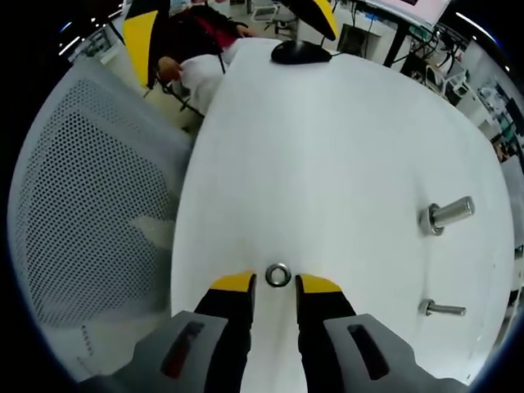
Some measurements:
- Quick check: width of the small washer?
- 1.9cm
- The small washer is how far from the camera?
- I'd estimate 12.2cm.
